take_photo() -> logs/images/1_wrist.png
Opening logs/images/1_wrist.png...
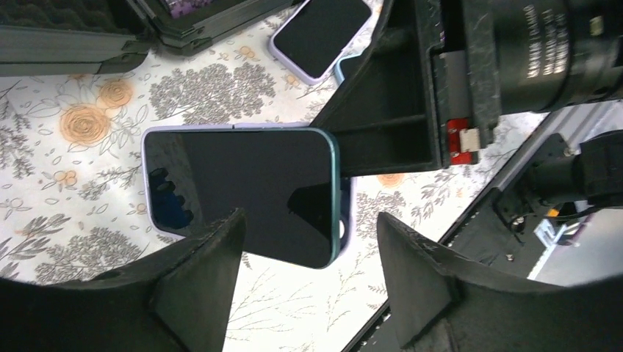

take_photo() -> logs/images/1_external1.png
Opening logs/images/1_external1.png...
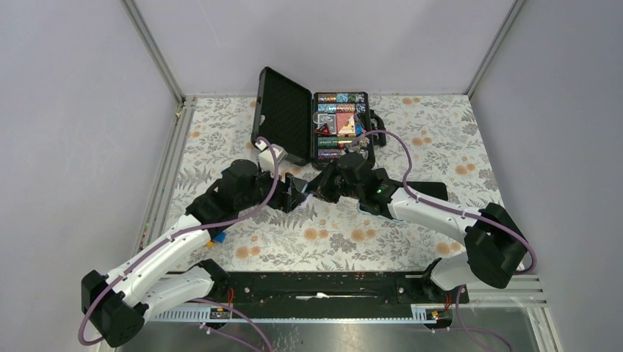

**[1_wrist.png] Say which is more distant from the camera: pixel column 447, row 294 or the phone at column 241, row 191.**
the phone at column 241, row 191

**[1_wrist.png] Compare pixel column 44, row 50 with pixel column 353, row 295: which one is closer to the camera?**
pixel column 44, row 50

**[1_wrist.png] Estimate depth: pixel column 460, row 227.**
41.5 cm

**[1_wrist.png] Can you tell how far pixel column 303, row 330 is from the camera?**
32.3 cm

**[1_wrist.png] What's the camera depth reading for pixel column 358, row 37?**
41.5 cm

